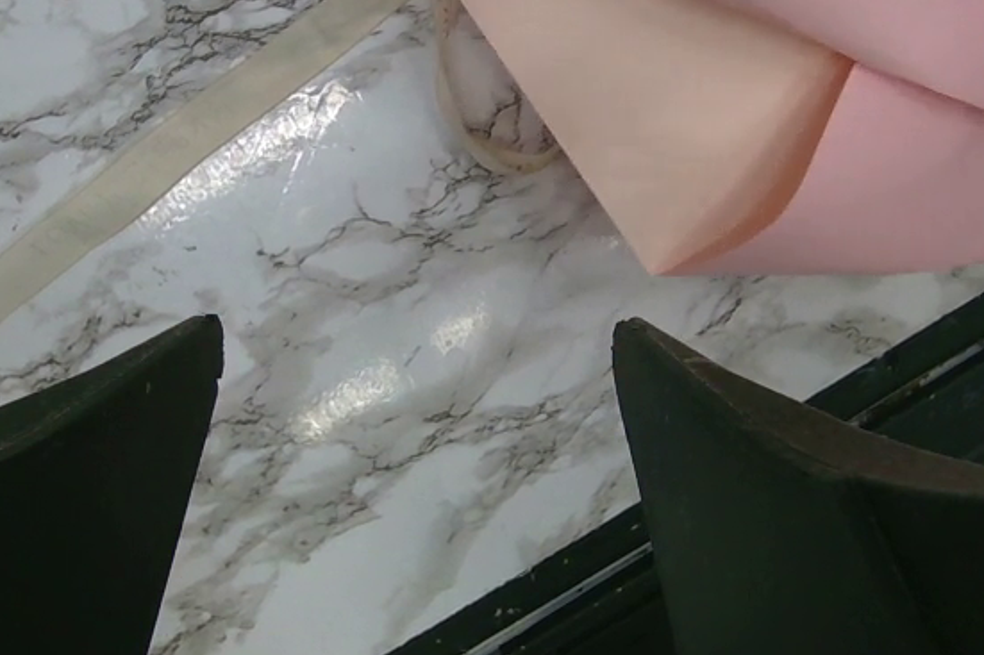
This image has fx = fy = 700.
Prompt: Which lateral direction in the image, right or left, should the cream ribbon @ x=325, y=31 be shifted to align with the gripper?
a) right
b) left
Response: a

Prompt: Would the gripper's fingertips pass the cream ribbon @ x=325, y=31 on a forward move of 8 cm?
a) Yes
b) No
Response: b

